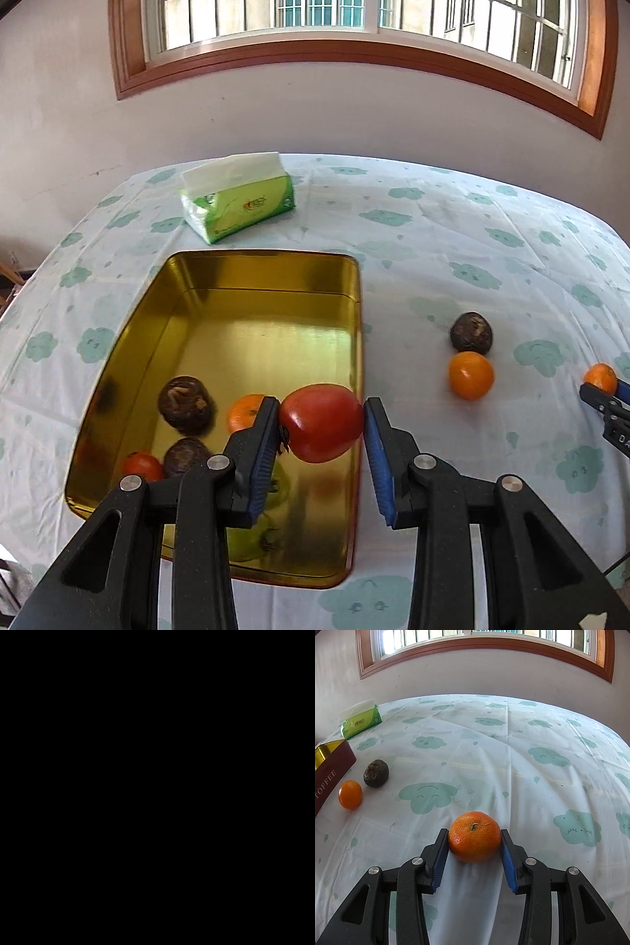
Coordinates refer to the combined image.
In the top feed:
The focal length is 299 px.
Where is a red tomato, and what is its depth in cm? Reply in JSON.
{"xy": [323, 422], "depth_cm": 10.4}
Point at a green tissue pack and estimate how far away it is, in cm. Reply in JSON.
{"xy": [240, 197], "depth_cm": 32.7}
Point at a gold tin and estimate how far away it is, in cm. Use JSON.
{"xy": [247, 310], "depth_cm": 27.0}
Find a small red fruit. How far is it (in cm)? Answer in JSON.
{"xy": [143, 466], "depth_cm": 15.2}
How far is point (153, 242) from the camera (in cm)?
35.3
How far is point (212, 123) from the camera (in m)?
0.672
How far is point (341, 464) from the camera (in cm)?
18.6
